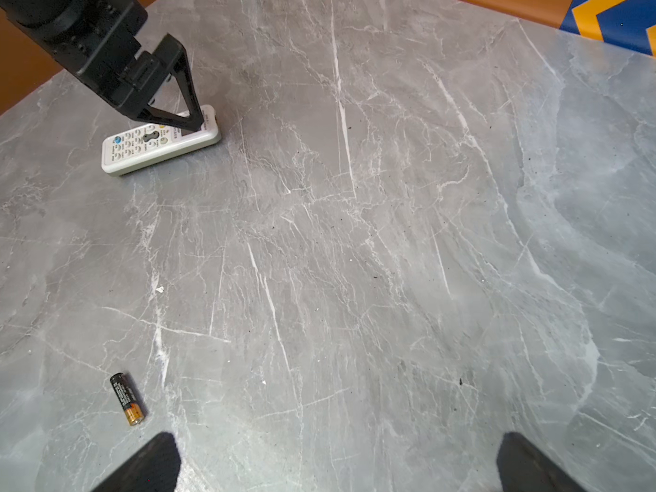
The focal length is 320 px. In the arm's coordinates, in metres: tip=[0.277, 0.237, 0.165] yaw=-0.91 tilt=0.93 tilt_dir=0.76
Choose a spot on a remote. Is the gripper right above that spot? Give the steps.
Remote: pixel (152, 143)
Going straight down, the gripper lands at: (364, 439)
Gap right in the image ≈ -0.222 m
Gap up in the image ≈ 0.271 m
Image right, in the arm's axes = (cos(yaw), sin(yaw)) = (cos(-0.91), sin(-0.91)) = (0.614, -0.790)
Image up, in the arm's axes = (-sin(yaw), cos(yaw)) = (0.790, 0.614)
Move = gap right * image right + gap up * image up = -0.222 * (0.614, -0.790) + 0.271 * (0.790, 0.614) = (0.078, 0.342) m
Target = tip + move = (0.277, 0.237) + (0.078, 0.342) = (0.355, 0.579) m
Length of the move = sqrt(0.078^2 + 0.342^2) = 0.351 m
Lined up (within 0.02 m)? 0.351 >= 0.02, so no
